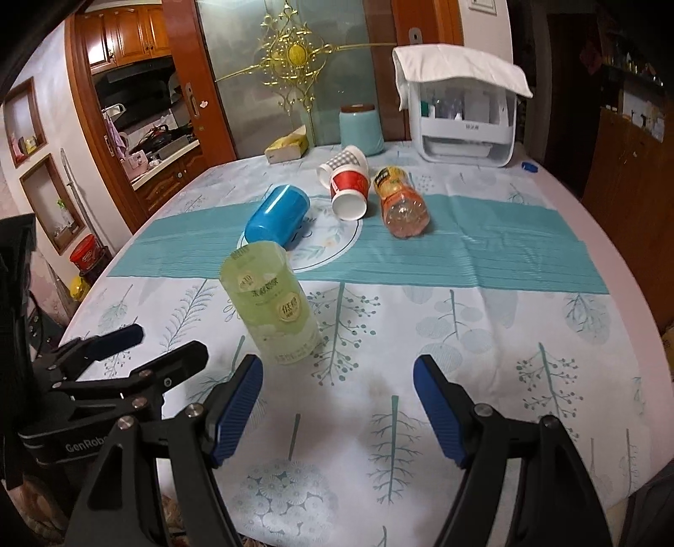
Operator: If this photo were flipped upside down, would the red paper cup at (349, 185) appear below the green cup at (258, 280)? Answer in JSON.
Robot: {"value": "yes"}
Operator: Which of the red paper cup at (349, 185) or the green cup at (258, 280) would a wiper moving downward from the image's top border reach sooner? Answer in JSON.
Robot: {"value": "the red paper cup"}
